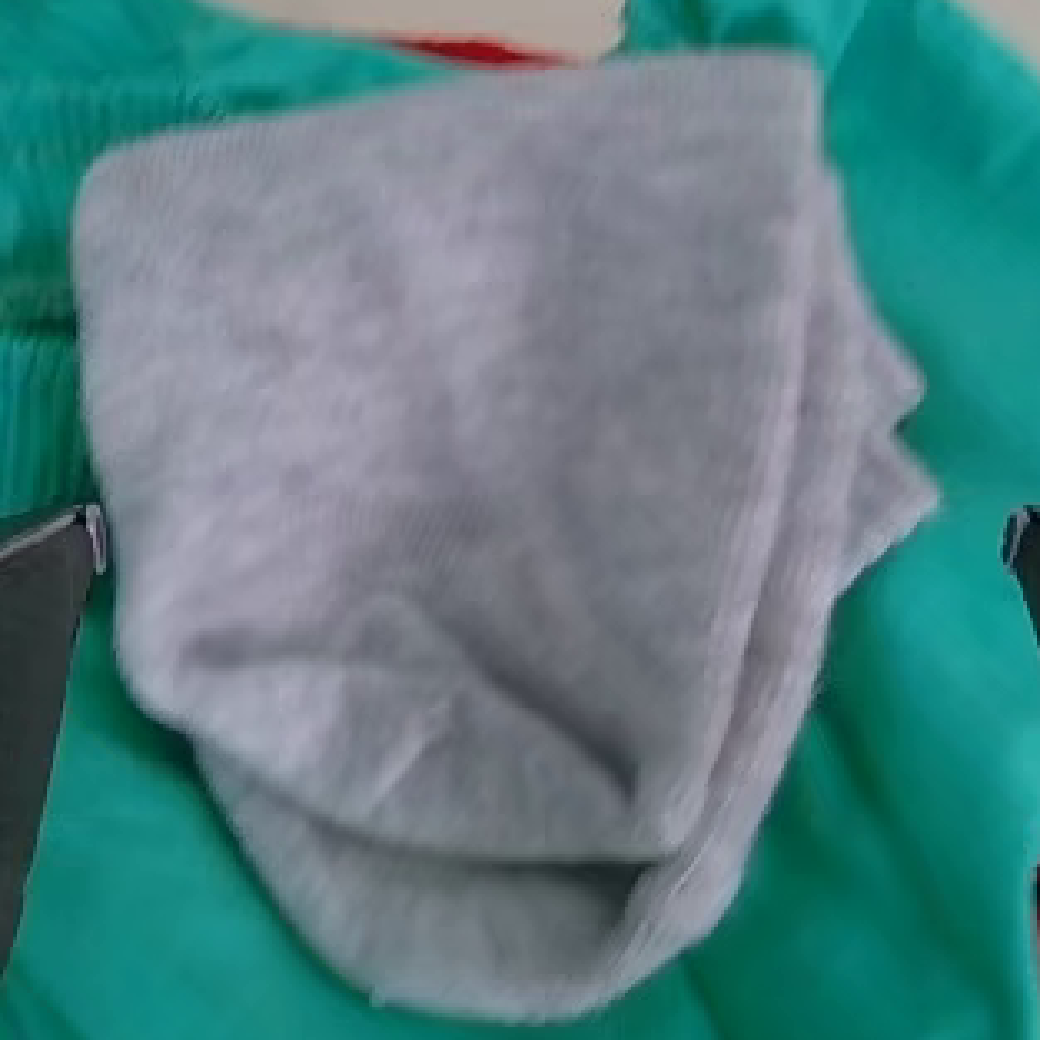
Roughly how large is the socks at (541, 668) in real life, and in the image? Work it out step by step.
Real size: about 10.5 cm
Edge pixels: (449, 80), (595, 1009)
Apparent size = sqrt((595 - 449)^2 + (1009 - 80)^2) = 940 px
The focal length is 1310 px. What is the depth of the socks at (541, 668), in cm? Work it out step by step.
Depth = focal length * real size / apparent size = 1310 * 10.5 / 940 = 14.6 cm
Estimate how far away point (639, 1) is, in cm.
19.8
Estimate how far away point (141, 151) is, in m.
0.14
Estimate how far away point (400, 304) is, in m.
0.14
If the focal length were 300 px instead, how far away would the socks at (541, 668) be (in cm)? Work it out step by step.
Depth = focal length * real size / apparent size = 300 * 10.5 / 940 = 3.4 cm
